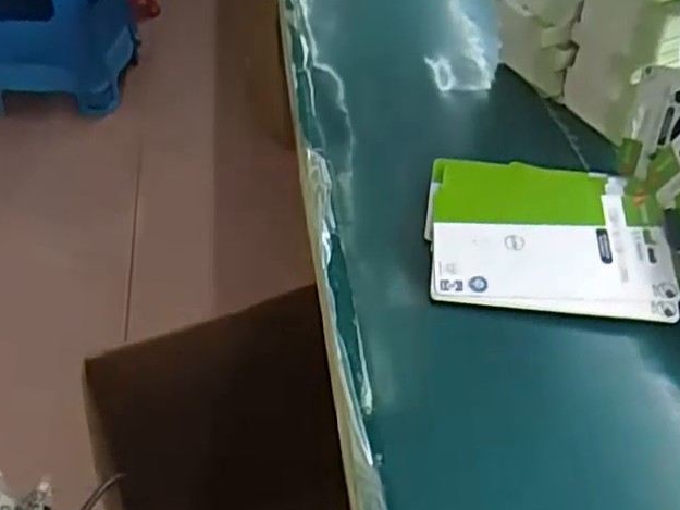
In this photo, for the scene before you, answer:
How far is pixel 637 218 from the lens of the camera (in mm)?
621

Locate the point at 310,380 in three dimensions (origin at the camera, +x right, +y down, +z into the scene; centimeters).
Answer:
(-3.7, 15.4, 92.2)

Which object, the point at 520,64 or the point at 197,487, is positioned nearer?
the point at 520,64

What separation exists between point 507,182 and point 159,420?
21.38 inches

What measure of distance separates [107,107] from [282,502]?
1.380 metres

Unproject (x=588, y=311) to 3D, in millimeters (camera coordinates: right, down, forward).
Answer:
(185, 42, 569)

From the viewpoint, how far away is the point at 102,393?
0.934m

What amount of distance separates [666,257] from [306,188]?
1.018 ft

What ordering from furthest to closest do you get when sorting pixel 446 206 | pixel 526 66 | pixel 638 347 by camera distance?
1. pixel 526 66
2. pixel 446 206
3. pixel 638 347

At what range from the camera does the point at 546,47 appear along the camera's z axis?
0.785 meters

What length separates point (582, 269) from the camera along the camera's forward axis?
585mm

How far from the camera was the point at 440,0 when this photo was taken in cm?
102.8

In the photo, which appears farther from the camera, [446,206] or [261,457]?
[261,457]

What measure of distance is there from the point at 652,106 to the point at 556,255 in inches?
7.61

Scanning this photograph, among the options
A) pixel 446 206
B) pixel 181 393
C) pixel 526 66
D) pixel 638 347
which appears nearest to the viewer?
pixel 638 347

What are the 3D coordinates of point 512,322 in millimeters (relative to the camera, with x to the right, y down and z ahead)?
(129, 50, 566)

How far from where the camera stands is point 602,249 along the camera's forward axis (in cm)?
59.8

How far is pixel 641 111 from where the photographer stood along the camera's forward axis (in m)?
0.695

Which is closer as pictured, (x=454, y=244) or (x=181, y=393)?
(x=454, y=244)

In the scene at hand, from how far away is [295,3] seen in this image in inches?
38.59

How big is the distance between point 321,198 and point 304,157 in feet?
0.204

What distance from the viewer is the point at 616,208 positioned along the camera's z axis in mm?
621

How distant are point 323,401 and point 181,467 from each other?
0.214 metres
